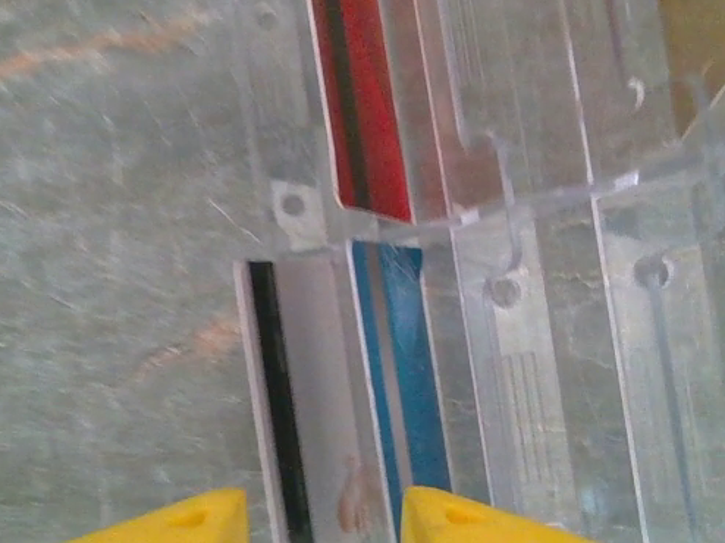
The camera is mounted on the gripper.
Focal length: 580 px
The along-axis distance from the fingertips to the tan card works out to 13.6 cm.
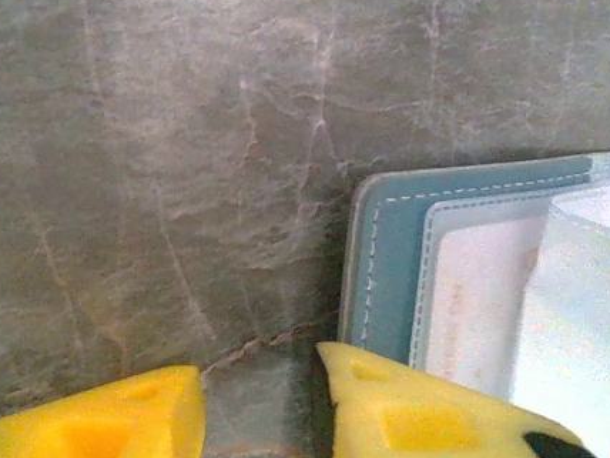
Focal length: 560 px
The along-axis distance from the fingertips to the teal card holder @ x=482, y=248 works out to 2.2 cm.
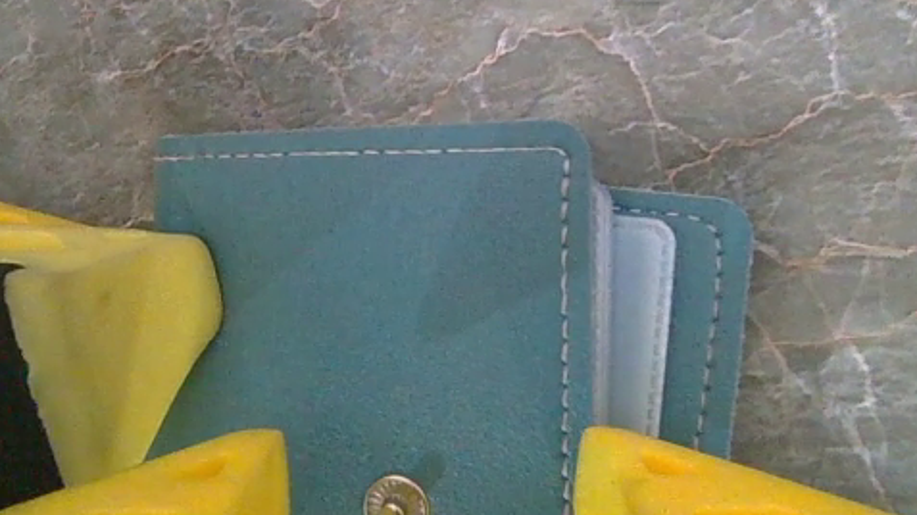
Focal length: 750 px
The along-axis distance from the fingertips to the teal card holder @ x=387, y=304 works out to 1.6 cm.
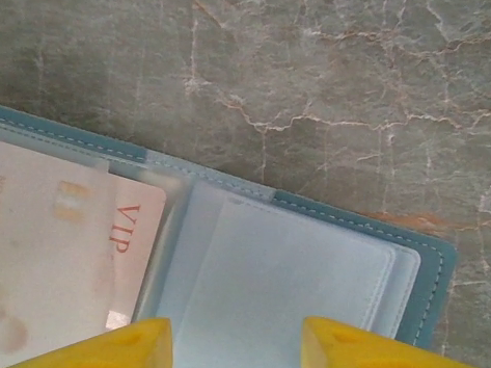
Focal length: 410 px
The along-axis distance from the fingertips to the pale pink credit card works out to 3.5 cm.
